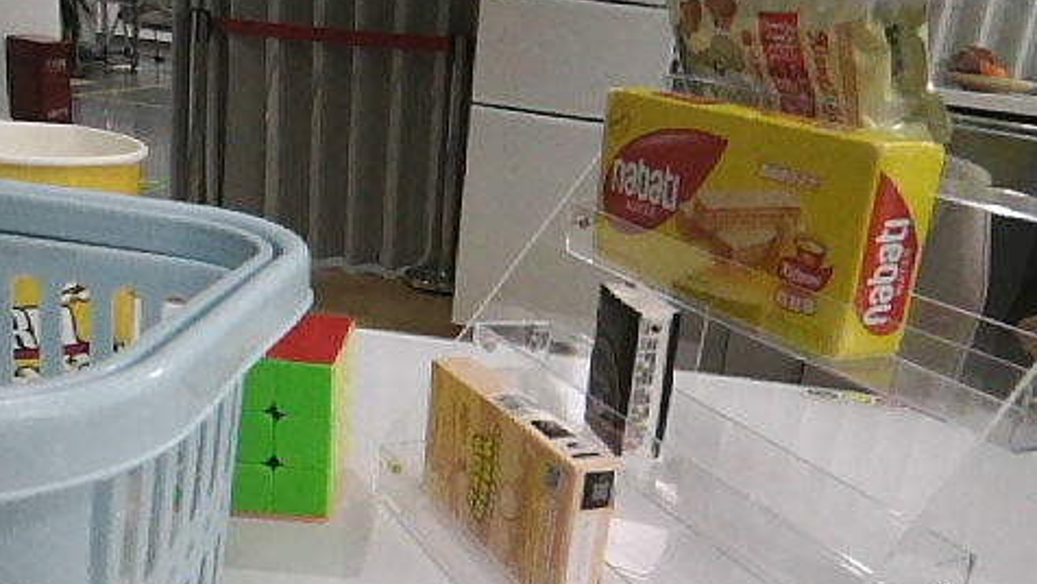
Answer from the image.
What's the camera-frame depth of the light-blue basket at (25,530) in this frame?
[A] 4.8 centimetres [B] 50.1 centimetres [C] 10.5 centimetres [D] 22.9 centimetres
D
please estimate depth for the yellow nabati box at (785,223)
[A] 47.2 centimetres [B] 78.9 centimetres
A
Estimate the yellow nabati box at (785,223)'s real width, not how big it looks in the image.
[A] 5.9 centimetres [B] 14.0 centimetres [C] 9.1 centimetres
C
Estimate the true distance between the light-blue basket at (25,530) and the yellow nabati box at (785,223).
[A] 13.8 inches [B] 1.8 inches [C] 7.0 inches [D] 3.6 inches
A
